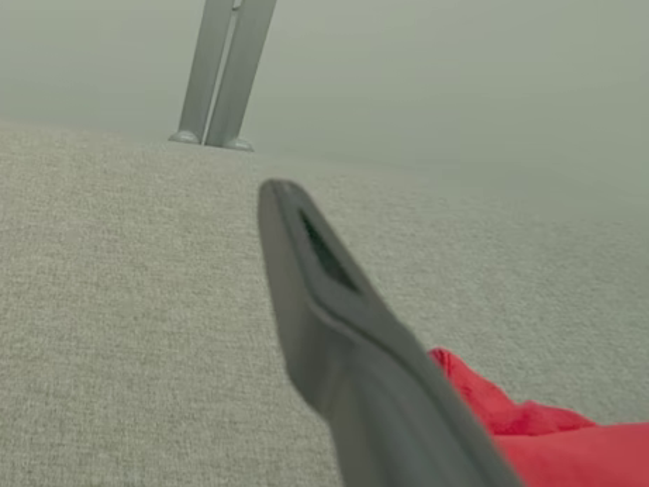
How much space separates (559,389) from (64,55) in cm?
59.9

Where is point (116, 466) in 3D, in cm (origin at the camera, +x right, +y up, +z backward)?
(-7.3, -8.1, -24.7)

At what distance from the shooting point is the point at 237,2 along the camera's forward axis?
2.495 feet

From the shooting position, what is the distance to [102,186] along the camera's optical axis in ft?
1.30

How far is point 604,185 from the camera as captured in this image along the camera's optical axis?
1023 millimetres

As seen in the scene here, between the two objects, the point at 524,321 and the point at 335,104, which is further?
the point at 335,104

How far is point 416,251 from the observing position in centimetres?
44.2

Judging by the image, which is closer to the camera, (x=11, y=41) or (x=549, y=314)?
(x=549, y=314)

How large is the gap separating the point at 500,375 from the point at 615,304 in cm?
12.8

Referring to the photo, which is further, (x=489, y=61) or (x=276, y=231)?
(x=489, y=61)

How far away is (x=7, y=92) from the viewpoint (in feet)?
2.41

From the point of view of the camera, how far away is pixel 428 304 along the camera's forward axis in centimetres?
39.3

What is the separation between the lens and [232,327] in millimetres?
326

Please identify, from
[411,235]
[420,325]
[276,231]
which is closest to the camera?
[276,231]

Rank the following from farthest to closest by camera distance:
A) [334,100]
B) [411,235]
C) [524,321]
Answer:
1. [334,100]
2. [411,235]
3. [524,321]

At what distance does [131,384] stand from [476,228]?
0.29 m

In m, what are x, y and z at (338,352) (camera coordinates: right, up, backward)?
(0.001, -0.012, -0.085)

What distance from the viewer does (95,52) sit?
74.0 centimetres

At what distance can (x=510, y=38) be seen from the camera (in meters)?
0.87

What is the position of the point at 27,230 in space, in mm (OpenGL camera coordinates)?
(-150, 5, -335)

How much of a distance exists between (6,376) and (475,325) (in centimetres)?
23.6

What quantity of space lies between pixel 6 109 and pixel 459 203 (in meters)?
0.51

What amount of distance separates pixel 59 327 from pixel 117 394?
0.04 metres
